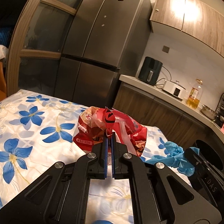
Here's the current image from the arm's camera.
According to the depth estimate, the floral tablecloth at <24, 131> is 20 cm from the camera.
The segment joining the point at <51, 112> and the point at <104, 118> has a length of 28 cm.
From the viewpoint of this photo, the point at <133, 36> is 70 cm away.
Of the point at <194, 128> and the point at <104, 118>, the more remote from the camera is the point at <194, 128>.
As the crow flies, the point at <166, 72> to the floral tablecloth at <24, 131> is 144 cm.
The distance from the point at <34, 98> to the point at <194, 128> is 113 cm.
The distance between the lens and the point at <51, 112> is 32 cm.
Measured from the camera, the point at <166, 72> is 115 cm away.
